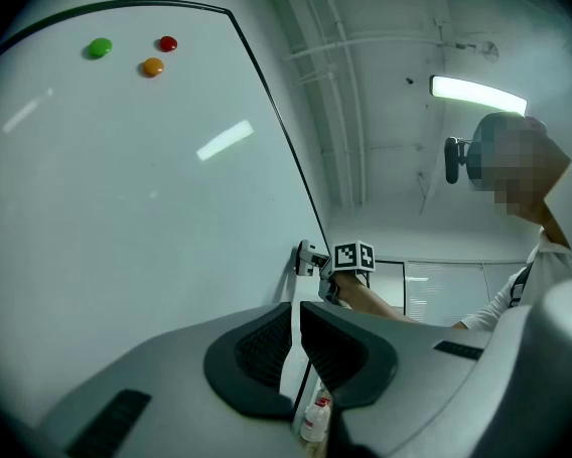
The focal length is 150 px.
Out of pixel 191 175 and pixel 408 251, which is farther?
pixel 408 251

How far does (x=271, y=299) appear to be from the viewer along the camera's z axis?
1.176 ft

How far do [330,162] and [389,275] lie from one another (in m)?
1.930

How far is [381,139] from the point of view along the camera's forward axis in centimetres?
176.9

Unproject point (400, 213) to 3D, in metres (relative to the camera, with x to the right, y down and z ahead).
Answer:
(2.013, -0.276, 2.295)

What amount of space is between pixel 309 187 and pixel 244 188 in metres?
1.525

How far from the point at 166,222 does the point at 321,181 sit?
226.4cm

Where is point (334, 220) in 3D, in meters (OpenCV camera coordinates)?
(0.887, -0.149, 2.680)

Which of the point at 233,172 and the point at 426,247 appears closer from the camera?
the point at 233,172

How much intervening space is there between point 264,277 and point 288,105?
57.31 inches

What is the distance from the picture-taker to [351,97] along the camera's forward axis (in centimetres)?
144.4

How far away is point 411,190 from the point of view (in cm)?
220.4

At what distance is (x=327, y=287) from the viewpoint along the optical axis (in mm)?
352

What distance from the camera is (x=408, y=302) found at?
1493 mm

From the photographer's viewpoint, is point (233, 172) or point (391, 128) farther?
point (391, 128)

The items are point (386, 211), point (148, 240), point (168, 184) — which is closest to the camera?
point (148, 240)

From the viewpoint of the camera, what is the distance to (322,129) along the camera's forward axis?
190.1 cm

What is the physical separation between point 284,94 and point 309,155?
2.439 feet

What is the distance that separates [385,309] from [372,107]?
90.17 inches

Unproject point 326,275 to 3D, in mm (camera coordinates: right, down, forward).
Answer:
(96, 110, 344)

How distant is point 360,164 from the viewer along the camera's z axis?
2.148 metres

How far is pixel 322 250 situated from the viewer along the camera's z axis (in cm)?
76.0

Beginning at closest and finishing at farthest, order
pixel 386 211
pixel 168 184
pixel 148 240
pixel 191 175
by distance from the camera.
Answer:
pixel 148 240 < pixel 168 184 < pixel 191 175 < pixel 386 211
